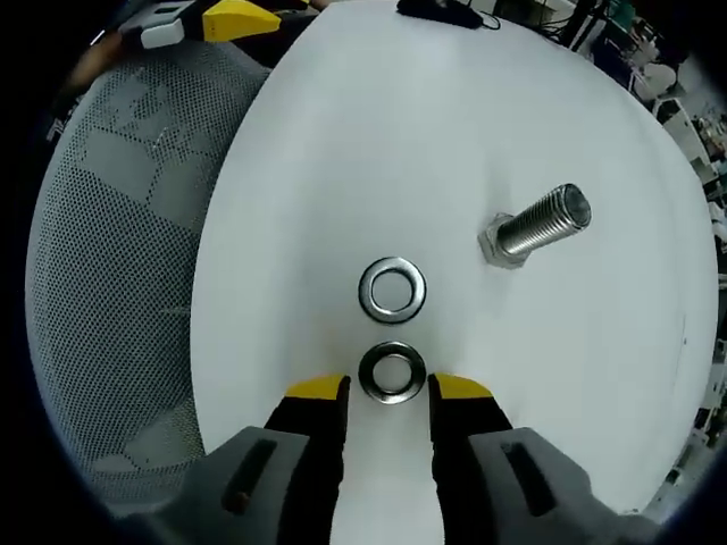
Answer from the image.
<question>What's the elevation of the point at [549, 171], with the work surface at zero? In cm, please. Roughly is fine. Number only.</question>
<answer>0</answer>
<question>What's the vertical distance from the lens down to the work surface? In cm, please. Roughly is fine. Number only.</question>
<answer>13</answer>
